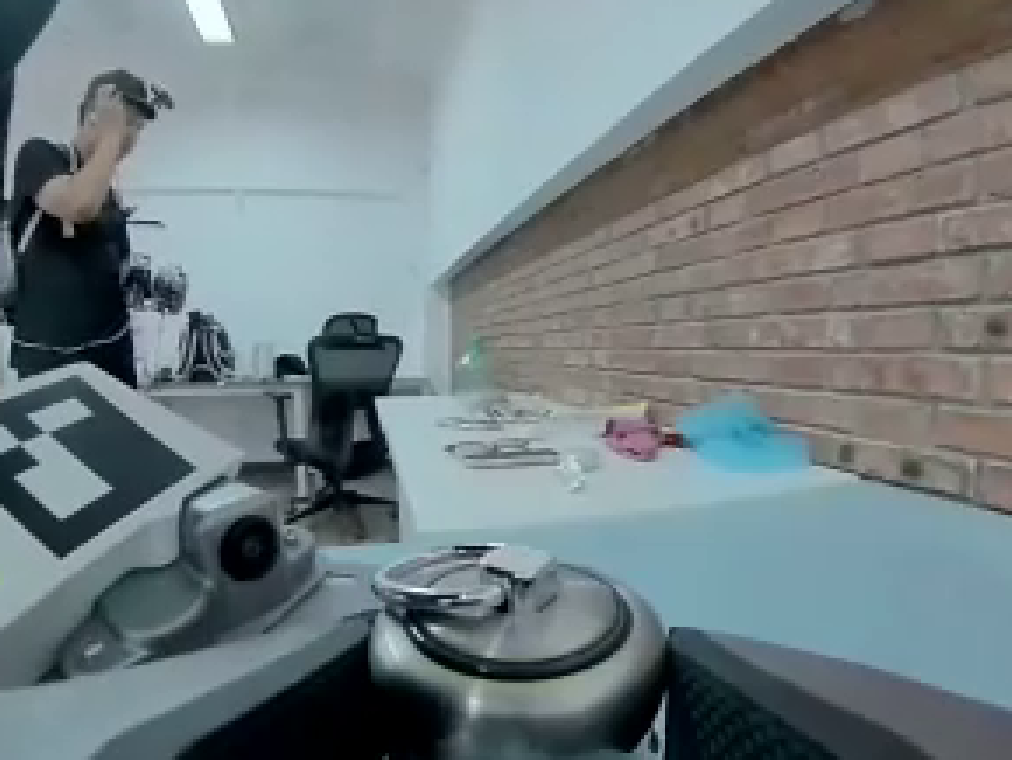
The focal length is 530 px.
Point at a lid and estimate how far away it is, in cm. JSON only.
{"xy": [484, 611], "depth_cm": 7.9}
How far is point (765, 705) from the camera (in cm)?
6.2
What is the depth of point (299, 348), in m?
3.609
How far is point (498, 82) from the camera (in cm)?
183.4
